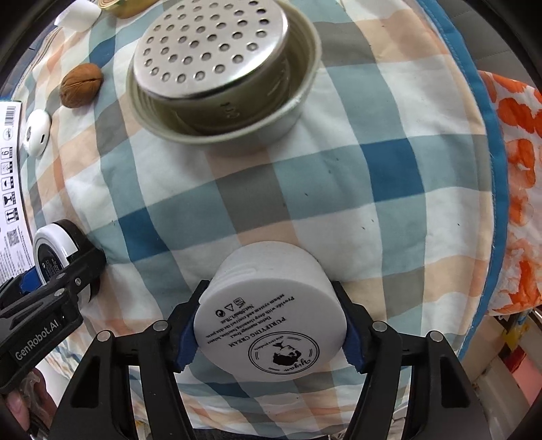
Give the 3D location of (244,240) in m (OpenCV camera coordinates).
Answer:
(-0.012, 0.005, 0.105)

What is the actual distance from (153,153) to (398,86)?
0.134m

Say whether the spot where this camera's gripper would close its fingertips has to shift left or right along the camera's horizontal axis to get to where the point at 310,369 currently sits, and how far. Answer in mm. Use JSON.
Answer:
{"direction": "right", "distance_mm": 19}

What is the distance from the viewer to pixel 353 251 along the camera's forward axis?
0.101 m

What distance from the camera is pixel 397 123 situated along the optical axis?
0.079 meters

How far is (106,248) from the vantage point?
0.372 ft

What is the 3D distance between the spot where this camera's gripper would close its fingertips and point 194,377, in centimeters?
11.4

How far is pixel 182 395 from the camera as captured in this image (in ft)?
0.520

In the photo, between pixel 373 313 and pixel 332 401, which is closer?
pixel 373 313

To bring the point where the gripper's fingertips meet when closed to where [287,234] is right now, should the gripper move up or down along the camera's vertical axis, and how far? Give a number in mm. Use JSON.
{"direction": "up", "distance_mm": 35}

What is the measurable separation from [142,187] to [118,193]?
2.1 centimetres

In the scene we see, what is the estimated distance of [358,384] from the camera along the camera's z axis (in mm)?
131

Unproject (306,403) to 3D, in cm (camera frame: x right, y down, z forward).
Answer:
(3.5, 16.2, 14.3)

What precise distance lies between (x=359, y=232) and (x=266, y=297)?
5.7 centimetres

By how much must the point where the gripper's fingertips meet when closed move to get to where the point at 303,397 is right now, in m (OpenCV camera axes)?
(0.029, 0.111, 0.010)

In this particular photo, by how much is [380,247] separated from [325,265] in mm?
31

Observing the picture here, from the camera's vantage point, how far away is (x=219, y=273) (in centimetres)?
8.7

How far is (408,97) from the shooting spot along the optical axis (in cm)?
7.2

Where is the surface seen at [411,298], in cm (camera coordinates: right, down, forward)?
(9.1, 4.3, 10.5)

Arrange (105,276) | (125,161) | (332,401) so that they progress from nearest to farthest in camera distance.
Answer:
(125,161) < (105,276) < (332,401)

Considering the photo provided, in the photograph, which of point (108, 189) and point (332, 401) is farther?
point (332, 401)

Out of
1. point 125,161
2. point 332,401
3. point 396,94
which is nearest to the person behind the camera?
point 396,94

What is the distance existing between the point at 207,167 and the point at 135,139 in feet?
0.163

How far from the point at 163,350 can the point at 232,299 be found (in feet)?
0.113

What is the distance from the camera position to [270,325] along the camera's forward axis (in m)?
0.076

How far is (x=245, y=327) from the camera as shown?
77 mm
